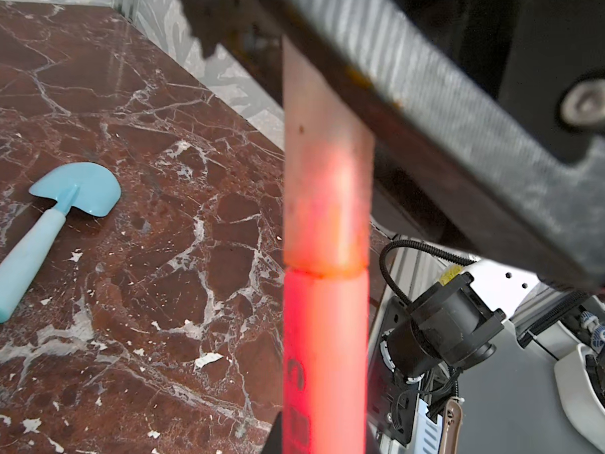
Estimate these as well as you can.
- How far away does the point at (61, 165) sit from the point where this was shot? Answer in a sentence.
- The point at (61, 165) lies at roughly 15.7 in from the camera.
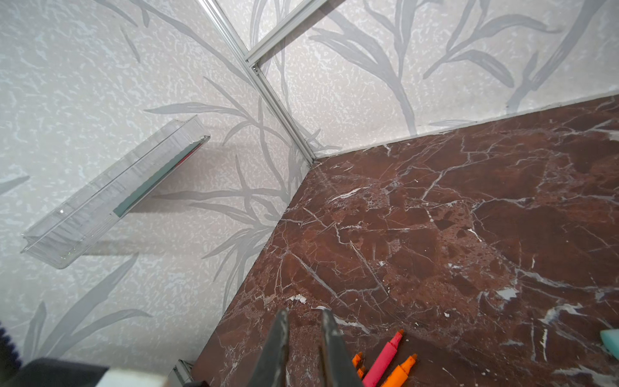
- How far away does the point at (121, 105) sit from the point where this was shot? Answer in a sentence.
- The point at (121, 105) lies at roughly 19.5 in from the camera.
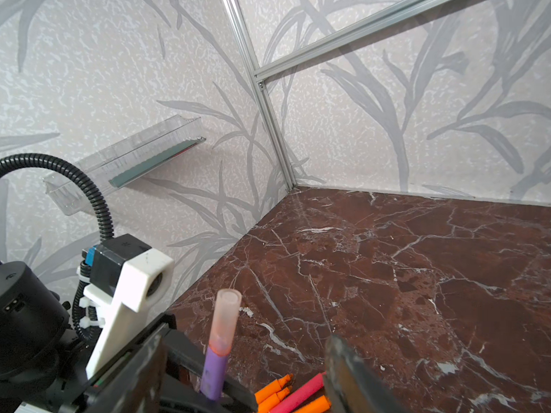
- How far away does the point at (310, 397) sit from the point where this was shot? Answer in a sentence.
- The point at (310, 397) lies at roughly 14.4 in from the camera.
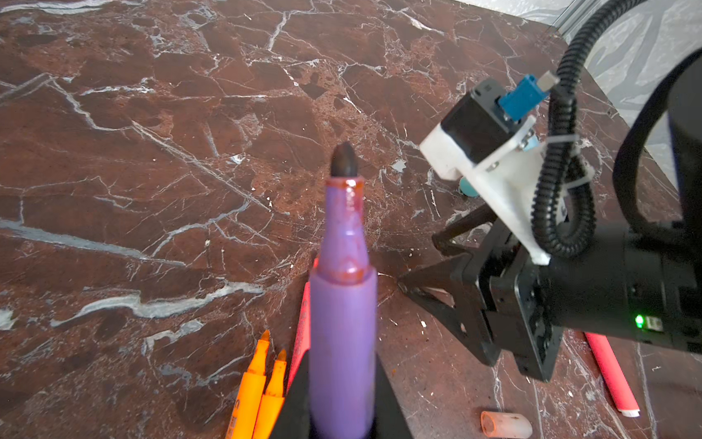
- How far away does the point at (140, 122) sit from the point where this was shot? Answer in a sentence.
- The point at (140, 122) lies at roughly 9.3 in from the camera.
